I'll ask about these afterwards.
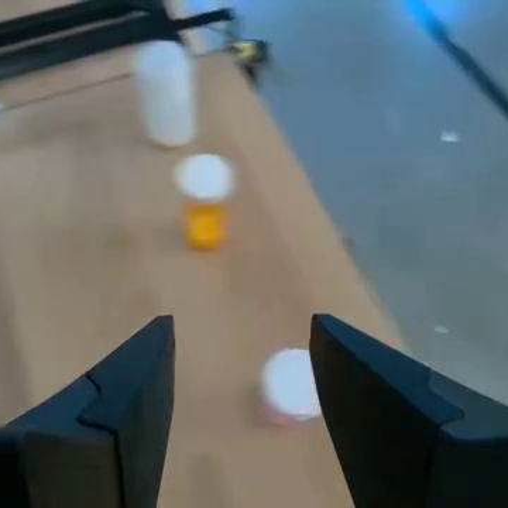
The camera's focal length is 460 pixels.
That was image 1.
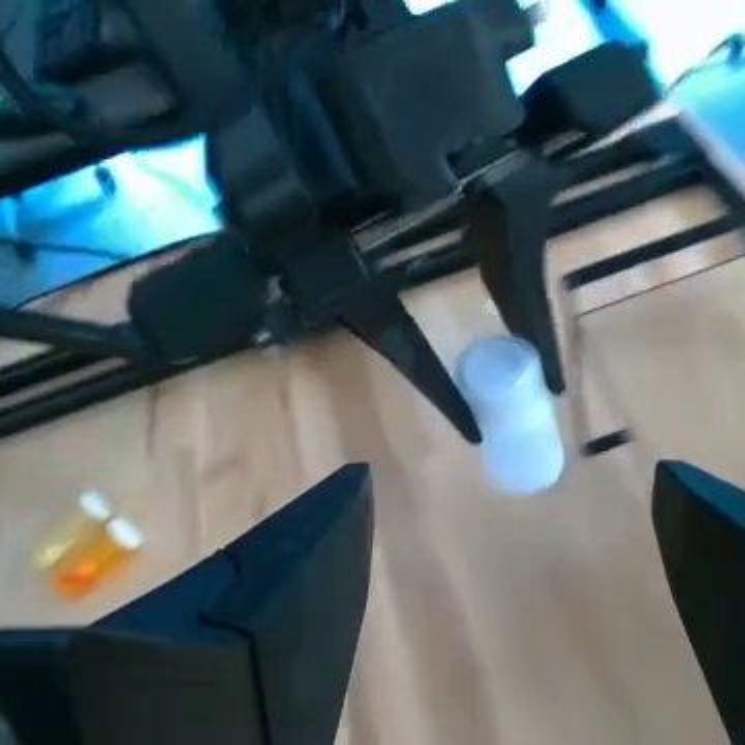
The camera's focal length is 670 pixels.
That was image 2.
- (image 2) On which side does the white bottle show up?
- Right
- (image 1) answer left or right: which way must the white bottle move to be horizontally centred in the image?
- Right
